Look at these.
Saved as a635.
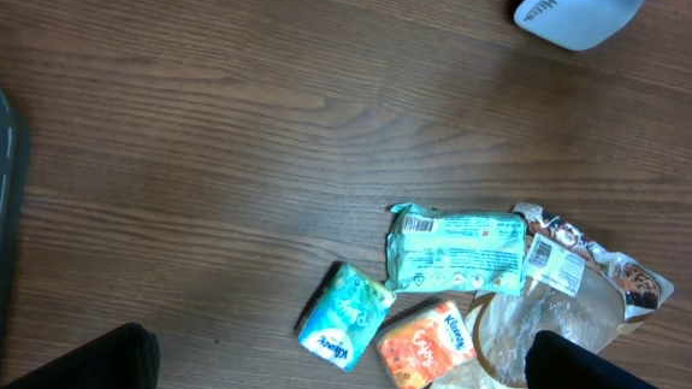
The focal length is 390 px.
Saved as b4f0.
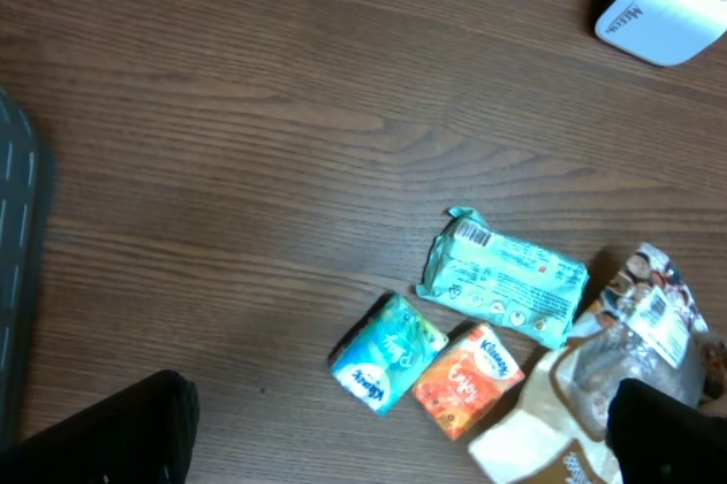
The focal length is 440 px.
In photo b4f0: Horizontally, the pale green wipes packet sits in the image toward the right.
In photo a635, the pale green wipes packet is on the right.
